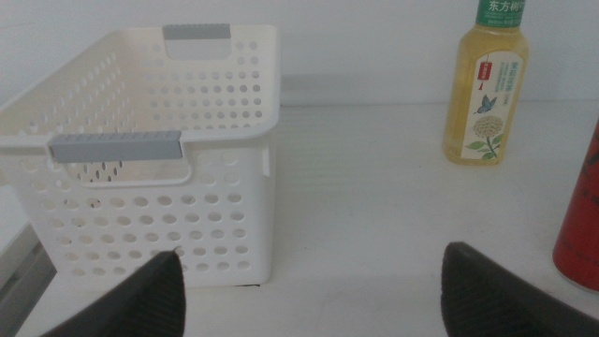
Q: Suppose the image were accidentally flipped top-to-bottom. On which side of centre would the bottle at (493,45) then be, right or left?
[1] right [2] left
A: [1] right
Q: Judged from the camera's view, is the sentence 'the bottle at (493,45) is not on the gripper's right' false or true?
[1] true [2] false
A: [2] false
